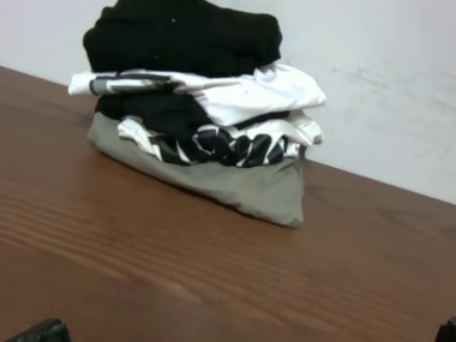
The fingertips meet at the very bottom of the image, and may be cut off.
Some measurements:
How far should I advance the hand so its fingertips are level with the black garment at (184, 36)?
38.7 centimeters.
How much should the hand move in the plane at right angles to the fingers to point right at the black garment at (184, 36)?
7.9 centimeters left; 4.7 centimeters up.
